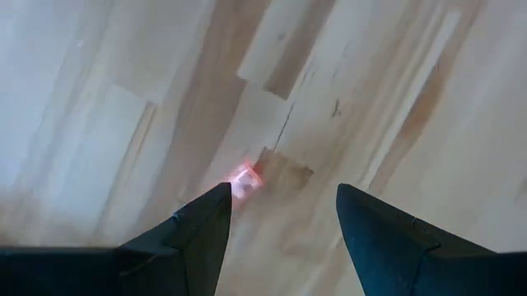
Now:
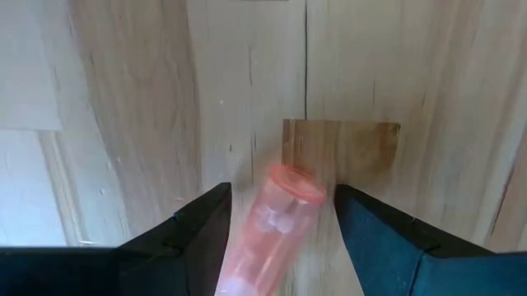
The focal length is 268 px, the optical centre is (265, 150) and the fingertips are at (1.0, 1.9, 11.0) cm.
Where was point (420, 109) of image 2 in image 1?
[324, 168]
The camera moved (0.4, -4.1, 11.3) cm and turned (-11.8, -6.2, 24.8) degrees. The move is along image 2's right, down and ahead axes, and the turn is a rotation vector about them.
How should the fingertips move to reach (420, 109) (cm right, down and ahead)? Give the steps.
Same point in image 1: (324, 168)
Lens distortion: small
Corrected for the turn = (324, 168) rotated by (11.8, 6.2, -24.8) degrees = (346, 80)
Shift in x = 346 − 420 = -74 px
Pixels from centre = 346 − 265 = 81 px
Depth = (focal length × move right − pixels from centre × move ahead) / shift = (268 × 0.4 − 81 × 11.3) / (-74) = (107.2 − 915.3) / (-74) = -808.1 / (-74) = 10.9 cm
Right of the camera = (x − centre x) × depth / focal length = (420 − 265) × 10.9 / 268 = 6.3 cm
Down from the camera = (y − centre y) × depth / focal length = (109 − 150) × 10.9 / 268 = -1.7 cm
Offset = (right, down, depth) − fingertips = (6.3, -1.7, 10.9) − (1.0, 1.9, 11.0) = (5.3, -3.6, -0.1) cm
Would the fingertips close on that exact spot? no
